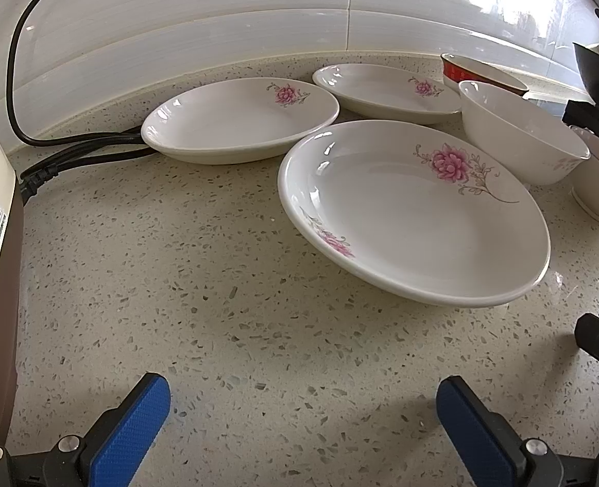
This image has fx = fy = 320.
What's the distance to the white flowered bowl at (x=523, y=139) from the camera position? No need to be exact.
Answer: The distance between the camera and the white flowered bowl at (x=523, y=139) comes out to 14 centimetres.
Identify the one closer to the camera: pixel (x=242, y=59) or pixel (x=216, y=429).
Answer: Between pixel (x=242, y=59) and pixel (x=216, y=429), the one more in the foreground is pixel (x=216, y=429).
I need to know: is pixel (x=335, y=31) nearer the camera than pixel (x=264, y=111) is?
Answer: no
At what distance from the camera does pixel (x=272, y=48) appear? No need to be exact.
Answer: Pixel (x=272, y=48) sits 28 centimetres from the camera.
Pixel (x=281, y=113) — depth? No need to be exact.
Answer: The depth of pixel (x=281, y=113) is 25 centimetres.
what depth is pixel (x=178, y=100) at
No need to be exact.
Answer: In this image, the depth of pixel (x=178, y=100) is roughly 24 centimetres.
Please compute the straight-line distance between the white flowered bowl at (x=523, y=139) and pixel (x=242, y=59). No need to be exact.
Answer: The 3D distance between the white flowered bowl at (x=523, y=139) and pixel (x=242, y=59) comes to 26 centimetres.
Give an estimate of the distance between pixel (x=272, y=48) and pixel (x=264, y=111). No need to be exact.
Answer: Measured in 3D, the distance from pixel (x=272, y=48) to pixel (x=264, y=111) is 10 centimetres.
